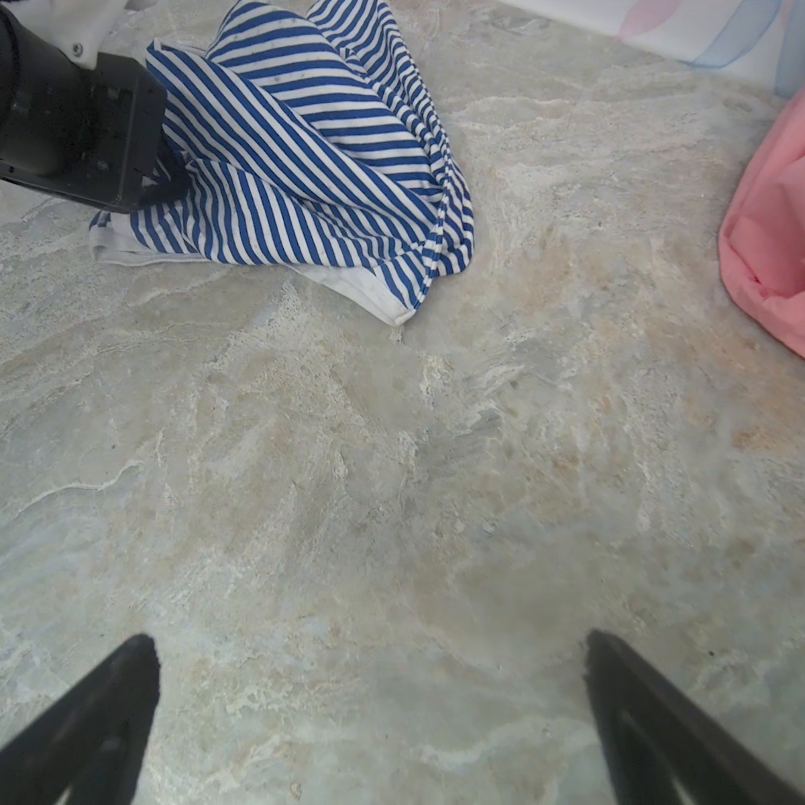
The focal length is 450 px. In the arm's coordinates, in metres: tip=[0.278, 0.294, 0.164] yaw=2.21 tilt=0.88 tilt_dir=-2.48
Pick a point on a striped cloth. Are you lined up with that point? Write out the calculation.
Striped cloth: at (307, 135)
Where the gripper would land if it went straight down: (380, 630)
Gap right in the picture ~ -0.046 m
Gap up in the picture ~ 0.272 m
Picture right, in the arm's axes = (cos(yaw), sin(yaw)) = (cos(2.21), sin(2.21)) = (-0.597, 0.803)
Picture up, in the arm's axes = (-sin(yaw), cos(yaw)) = (-0.803, -0.597)
Move = gap right * picture right + gap up * picture up = -0.046 * (-0.597, 0.803) + 0.272 * (-0.803, -0.597) = (-0.191, -0.199) m
New position = tip + move = (0.278, 0.294) + (-0.191, -0.199) = (0.087, 0.095) m
Distance to move = sqrt((-0.191)**2 + (-0.199)**2) = 0.276 m
Lined up (within 0.02 m)? 0.276 >= 0.02, so no
